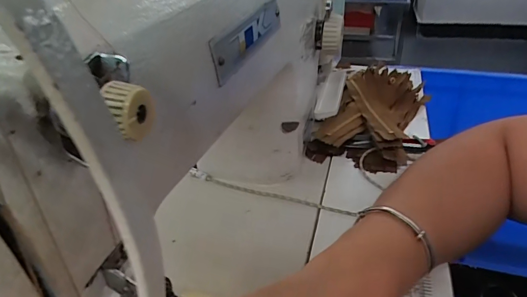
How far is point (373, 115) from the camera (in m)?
0.481
